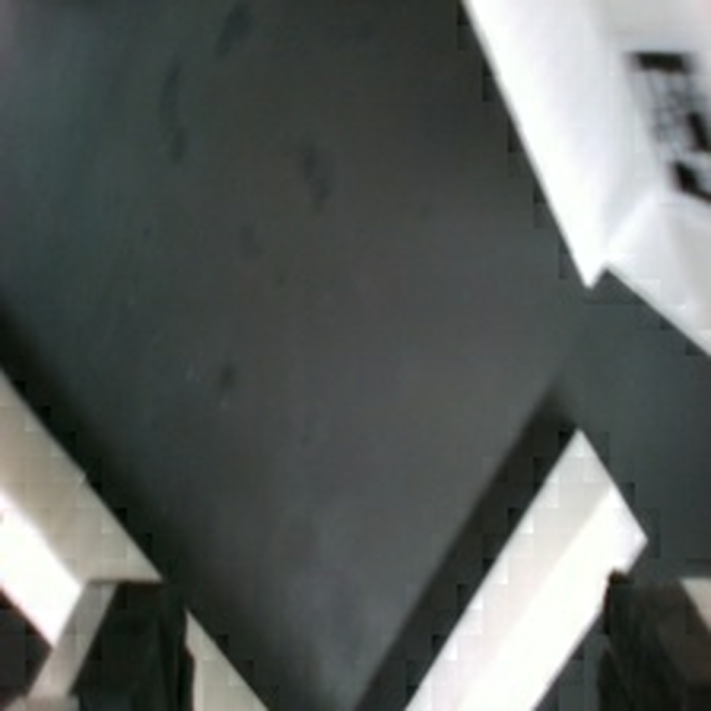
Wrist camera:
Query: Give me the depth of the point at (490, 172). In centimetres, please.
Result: 19.5 centimetres
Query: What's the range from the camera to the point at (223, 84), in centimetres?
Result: 18.8 centimetres
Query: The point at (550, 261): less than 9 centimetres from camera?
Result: No
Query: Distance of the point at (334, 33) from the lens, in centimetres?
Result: 18.5 centimetres
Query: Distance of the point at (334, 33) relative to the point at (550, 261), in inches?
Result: 3.9 inches
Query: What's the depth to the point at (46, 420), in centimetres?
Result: 20.8 centimetres
